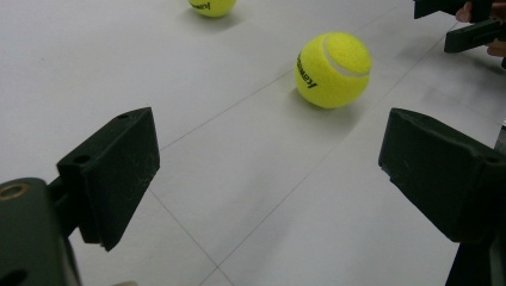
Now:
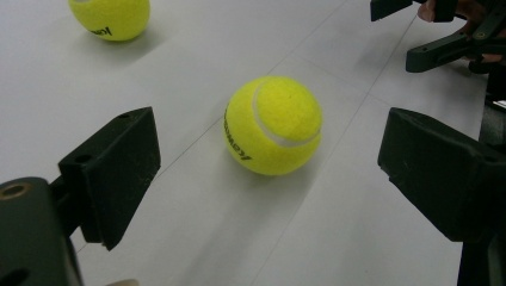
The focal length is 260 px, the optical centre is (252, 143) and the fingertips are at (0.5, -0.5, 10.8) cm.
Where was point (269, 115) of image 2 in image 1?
[335, 50]
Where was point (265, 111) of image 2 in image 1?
[332, 48]
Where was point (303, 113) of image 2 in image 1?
[359, 54]
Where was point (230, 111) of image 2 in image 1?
[304, 52]
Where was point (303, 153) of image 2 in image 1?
[356, 84]
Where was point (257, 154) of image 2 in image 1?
[322, 80]
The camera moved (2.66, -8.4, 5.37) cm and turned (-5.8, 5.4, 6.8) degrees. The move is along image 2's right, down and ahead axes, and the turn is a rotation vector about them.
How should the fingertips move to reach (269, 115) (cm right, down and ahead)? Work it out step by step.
In image 1: (335, 50)
Lens distortion: small
With the camera's turn undone = (335, 50) rotated by (5.8, -5.4, -6.8) degrees = (298, 14)
Shift in y = 14 - 115 = -101 px
Pixels from centre = 14 - 143 = -129 px
Depth = (focal length * move down - pixels from centre * move ahead) / shift = (260 * (-8.4) - (-129) * 5.37) / (-101) = (-2184 - (-692.73)) / (-101) = -1491.27 / (-101) = 14.8 cm
Right of the camera = (x - centre x) * depth / focal length = (269 - 252) * 14.8 / 260 = 1.0 cm
Down from the camera = (y - centre y) * depth / focal length = (115 - 143) * 14.8 / 260 = -1.6 cm
From the fingertips = (right, down, depth) - fingertips = (1.0, -1.6, 14.8) - (0.5, -0.5, 10.8) = (0.5, -1.1, 4.0) cm
Is that point where the fingertips would close? no
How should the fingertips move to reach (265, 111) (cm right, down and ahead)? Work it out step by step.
In image 1: (332, 48)
Lens distortion: small
With the camera's turn undone = (332, 48) rotated by (5.8, -5.4, -6.8) degrees = (295, 12)
Shift in y = 12 - 111 = -99 px
Pixels from centre = 12 - 143 = -131 px
Depth = (focal length * move down - pixels from centre * move ahead) / shift = (260 * (-8.4) - (-131) * 5.37) / (-99) = (-2184 - (-703.47)) / (-99) = -1480.53 / (-99) = 15.0 cm
Right of the camera = (x - centre x) * depth / focal length = (265 - 252) * 15.0 / 260 = 0.8 cm
Down from the camera = (y - centre y) * depth / focal length = (111 - 143) * 15.0 / 260 = -1.8 cm
From the fingertips = (right, down, depth) - fingertips = (0.8, -1.8, 15.0) - (0.5, -0.5, 10.8) = (0.3, -1.3, 4.2) cm
Is that point where the fingertips would close? no
